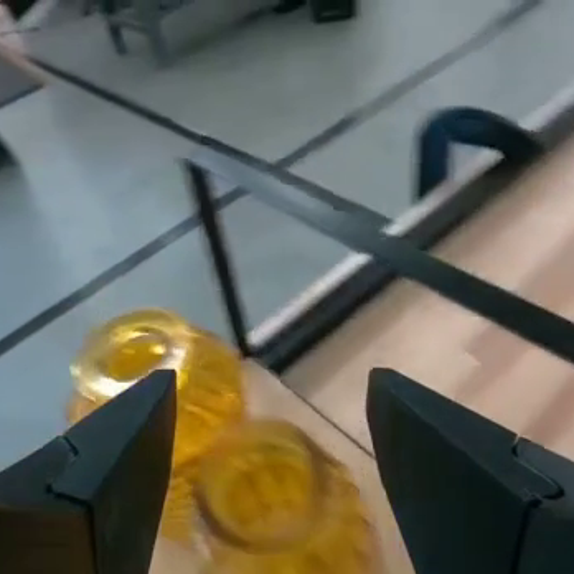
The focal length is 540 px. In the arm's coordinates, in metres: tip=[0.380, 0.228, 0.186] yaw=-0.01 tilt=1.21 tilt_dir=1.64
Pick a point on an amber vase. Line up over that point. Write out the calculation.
Amber vase: pixel (268, 485)
Going straight down, the gripper lands: below the image
Offset right in the image ≈ -0.011 m
Offset up in the image ≈ 0.009 m
Image right, in the arm's axes = (cos(yaw), sin(yaw)) = (cos(-0.01), sin(-0.01)) = (1.000, -0.010)
Image up, in the arm's axes = (-sin(yaw), cos(yaw)) = (0.010, 1.000)
Move = offset right × image right + offset up × image up = -0.011 × (1.000, -0.010) + 0.009 × (0.010, 1.000) = (-0.011, 0.009) m
Goal = tip + move = (0.380, 0.228) + (-0.011, 0.009) = (0.369, 0.237) m
Distance to move = √((-0.011)² + 0.009²) = 0.014 m
Lined up already (within 0.02 m)? 0.014 < 0.02, so yes
